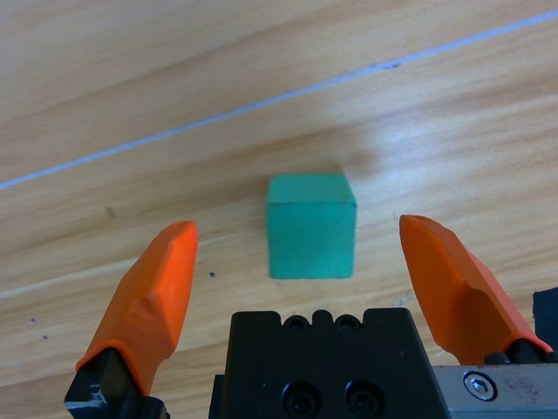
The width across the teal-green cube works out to 1.5 inches.
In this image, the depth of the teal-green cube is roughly 5.9 inches.
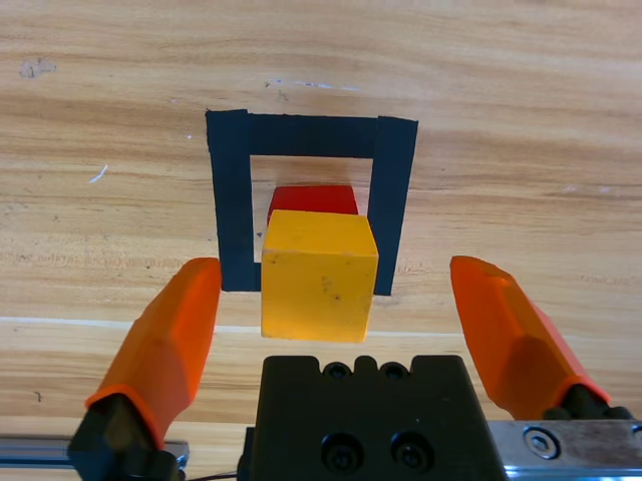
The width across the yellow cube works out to 1.6 inches.
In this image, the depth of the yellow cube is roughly 5.3 inches.
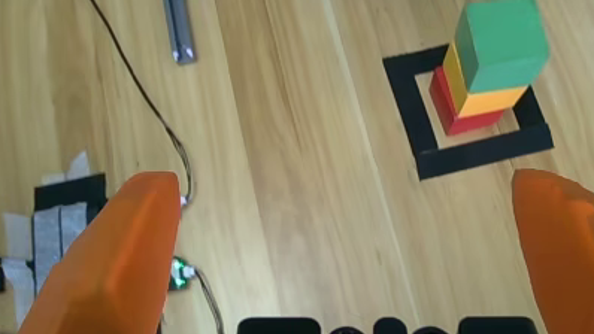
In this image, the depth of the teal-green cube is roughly 13.0 inches.
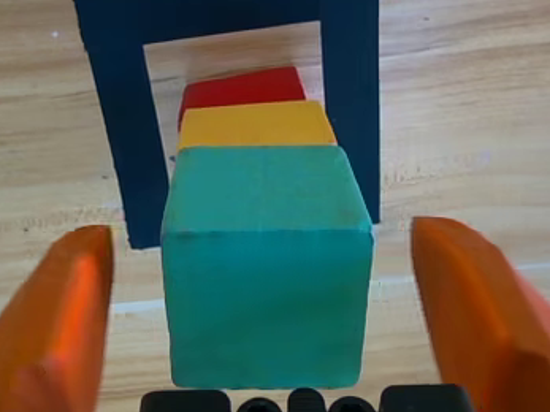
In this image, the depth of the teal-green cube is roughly 4.6 inches.
